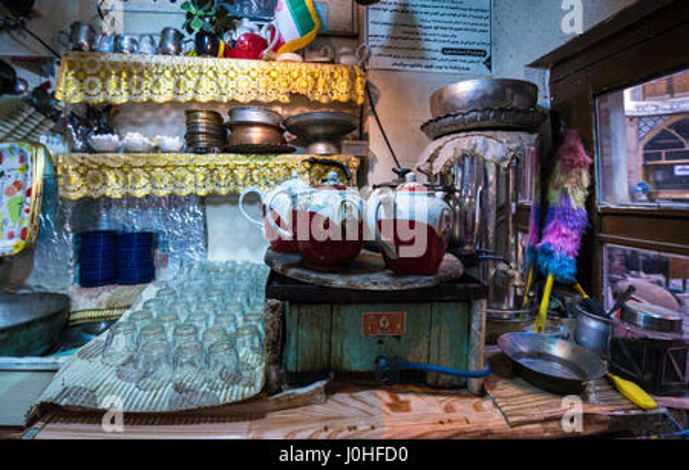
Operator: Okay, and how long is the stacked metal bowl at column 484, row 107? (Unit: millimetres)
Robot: 324 millimeters
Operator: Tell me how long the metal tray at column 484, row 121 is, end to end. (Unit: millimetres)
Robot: 379 millimeters
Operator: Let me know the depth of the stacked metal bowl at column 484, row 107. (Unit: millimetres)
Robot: 1141 millimeters
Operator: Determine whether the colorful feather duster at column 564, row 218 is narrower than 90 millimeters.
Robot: no
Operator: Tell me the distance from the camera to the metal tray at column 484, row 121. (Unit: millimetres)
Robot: 1151 millimeters
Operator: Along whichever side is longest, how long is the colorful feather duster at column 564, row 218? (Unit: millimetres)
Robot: 647 millimeters
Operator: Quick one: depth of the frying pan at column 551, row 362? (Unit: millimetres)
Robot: 829 millimeters
